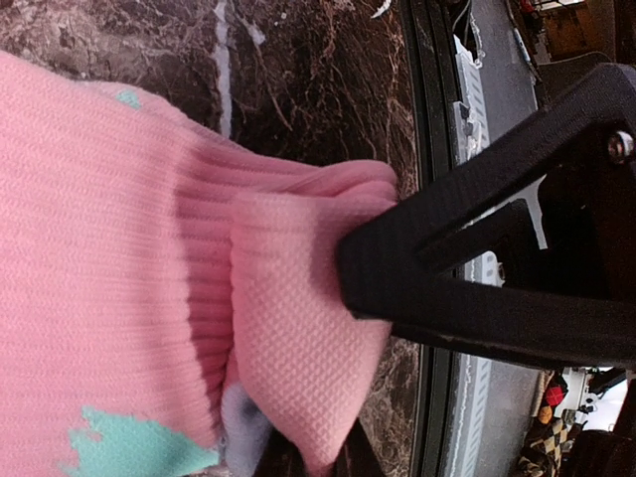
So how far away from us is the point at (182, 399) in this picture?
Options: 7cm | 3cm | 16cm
7cm
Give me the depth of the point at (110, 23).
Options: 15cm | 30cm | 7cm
7cm
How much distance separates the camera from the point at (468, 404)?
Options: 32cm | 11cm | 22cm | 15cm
22cm
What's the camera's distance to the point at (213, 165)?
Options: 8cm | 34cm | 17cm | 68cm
8cm
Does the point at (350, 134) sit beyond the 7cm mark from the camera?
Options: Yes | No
Yes
